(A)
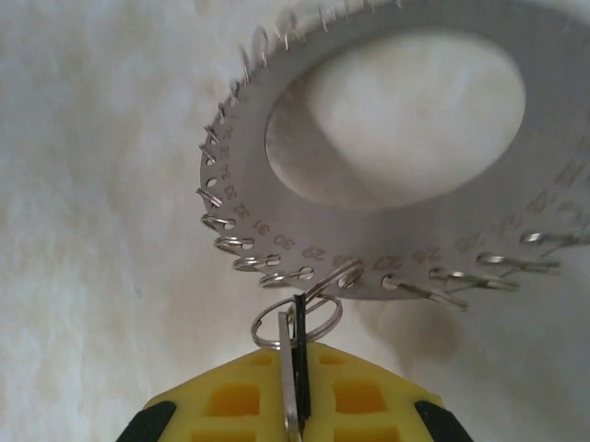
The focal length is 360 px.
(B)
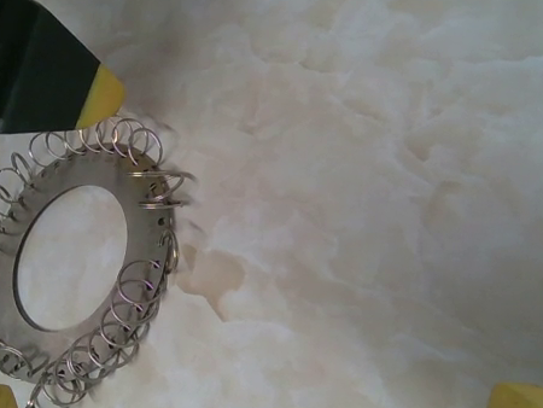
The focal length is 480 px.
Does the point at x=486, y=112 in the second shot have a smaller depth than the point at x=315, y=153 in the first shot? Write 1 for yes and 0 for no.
0
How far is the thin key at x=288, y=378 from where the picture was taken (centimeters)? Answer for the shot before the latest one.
6.9 centimetres
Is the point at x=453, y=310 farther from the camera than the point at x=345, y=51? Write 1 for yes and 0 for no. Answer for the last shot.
0
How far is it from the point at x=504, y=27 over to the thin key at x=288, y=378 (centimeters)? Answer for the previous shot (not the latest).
15.2 centimetres
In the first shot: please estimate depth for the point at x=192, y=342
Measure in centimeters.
16.5 centimetres
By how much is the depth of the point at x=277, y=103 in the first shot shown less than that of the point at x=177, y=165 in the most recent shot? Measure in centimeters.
8.3 centimetres
